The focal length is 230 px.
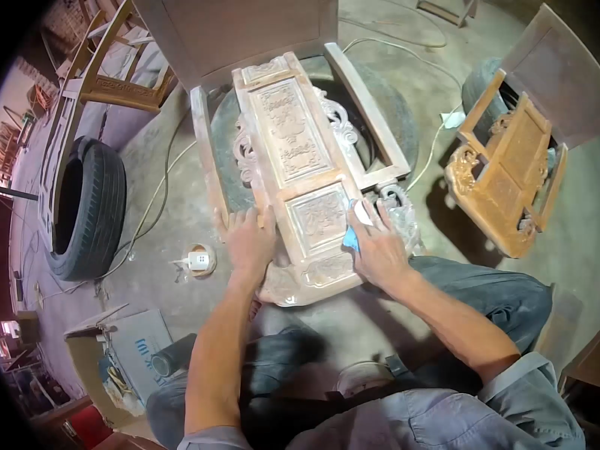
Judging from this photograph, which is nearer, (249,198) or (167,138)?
(249,198)

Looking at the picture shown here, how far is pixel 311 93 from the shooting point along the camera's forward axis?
0.47 m

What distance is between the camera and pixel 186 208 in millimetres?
689

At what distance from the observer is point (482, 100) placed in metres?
0.47

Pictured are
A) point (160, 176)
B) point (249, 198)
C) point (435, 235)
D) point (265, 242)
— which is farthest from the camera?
point (160, 176)

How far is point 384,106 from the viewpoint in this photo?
19.84 inches

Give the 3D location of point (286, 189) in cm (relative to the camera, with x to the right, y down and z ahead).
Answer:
(-2.7, -7.1, 45.8)

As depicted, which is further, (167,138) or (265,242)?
(167,138)

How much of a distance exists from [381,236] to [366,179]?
137 mm

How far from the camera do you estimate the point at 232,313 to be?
31.0 cm

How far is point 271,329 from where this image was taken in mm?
550

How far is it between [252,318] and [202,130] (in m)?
0.50

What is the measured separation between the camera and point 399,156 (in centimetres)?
44.5

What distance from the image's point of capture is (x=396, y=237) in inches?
14.64

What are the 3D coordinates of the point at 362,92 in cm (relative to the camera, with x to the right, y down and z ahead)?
(13.9, -31.3, 46.5)

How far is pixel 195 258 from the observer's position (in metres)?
0.61

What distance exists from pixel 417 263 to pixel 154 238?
79.9cm

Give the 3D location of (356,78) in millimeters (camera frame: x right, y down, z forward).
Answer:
(126, -358, 467)

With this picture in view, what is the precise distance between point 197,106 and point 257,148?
0.22 m

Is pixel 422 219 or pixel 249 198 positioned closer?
pixel 249 198

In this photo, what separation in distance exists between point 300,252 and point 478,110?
0.67m

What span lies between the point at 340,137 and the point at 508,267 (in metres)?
0.71

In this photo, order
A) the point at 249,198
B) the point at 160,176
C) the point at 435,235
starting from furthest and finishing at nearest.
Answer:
the point at 160,176
the point at 435,235
the point at 249,198
